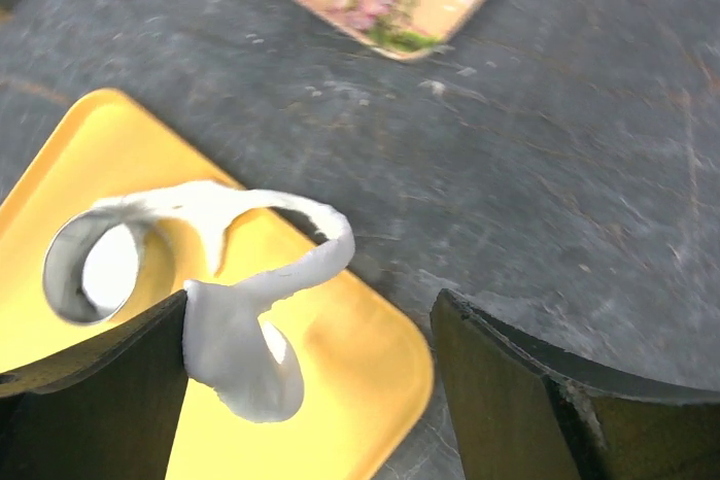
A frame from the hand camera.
1. Seen through the front of a slide of this image, which side holds the white dough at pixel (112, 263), right or left?
Left.
2. Of two statements, 'the white dough is left of the centre' and 'the white dough is right of the centre', which is false, the first or the second?
The second.
